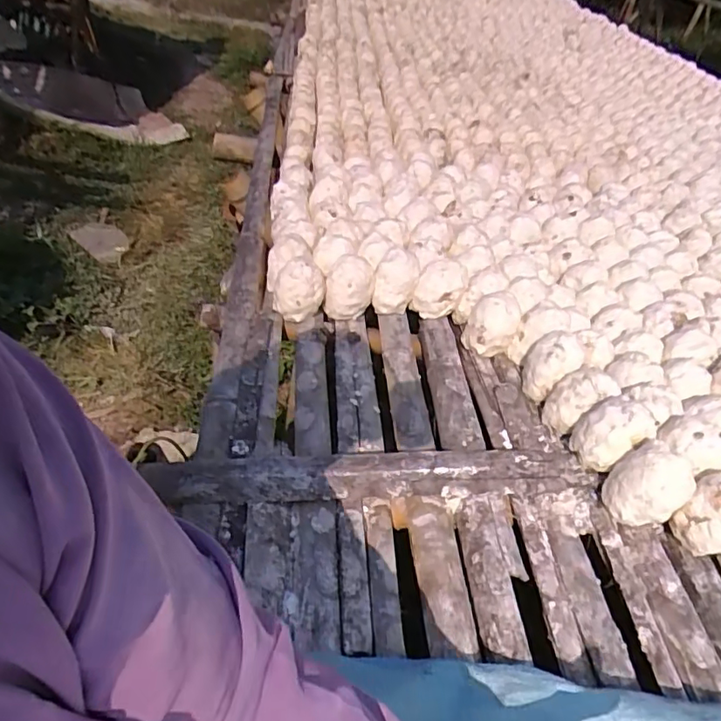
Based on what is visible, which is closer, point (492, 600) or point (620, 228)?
point (492, 600)

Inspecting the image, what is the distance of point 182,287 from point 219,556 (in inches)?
69.50

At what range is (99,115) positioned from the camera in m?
2.507

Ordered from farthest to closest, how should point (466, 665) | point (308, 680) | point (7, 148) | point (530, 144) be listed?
point (7, 148), point (530, 144), point (466, 665), point (308, 680)

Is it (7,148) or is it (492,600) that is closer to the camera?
(492,600)

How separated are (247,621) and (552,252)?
3.281 feet

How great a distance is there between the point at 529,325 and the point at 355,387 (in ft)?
1.012

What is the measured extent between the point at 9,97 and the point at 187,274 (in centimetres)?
96.7

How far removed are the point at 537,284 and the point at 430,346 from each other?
22.7cm

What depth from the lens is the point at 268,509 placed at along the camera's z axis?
2.055 feet

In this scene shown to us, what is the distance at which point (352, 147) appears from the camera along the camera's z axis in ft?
4.412

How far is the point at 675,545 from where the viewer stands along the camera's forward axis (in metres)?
0.690

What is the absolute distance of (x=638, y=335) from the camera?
887 millimetres

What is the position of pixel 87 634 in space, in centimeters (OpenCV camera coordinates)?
(-10.1, 10.1, 20.3)

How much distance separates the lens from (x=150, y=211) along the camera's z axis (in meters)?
2.146

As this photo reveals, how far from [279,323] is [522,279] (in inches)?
16.59

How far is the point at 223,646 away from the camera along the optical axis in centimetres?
27.1

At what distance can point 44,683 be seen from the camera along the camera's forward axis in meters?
0.186

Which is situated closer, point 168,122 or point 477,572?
point 477,572

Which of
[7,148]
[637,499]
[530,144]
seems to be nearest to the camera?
[637,499]

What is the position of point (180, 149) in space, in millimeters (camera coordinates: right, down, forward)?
(-766, -896, 2333)

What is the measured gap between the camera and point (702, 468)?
67.9 cm

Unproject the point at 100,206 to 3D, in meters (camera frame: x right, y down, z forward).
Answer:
(-1.009, -0.599, 2.134)
